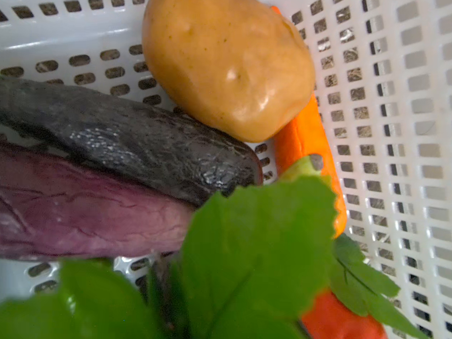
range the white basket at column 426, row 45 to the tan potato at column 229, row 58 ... 91 mm
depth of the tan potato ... 99 mm
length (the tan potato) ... 84 mm
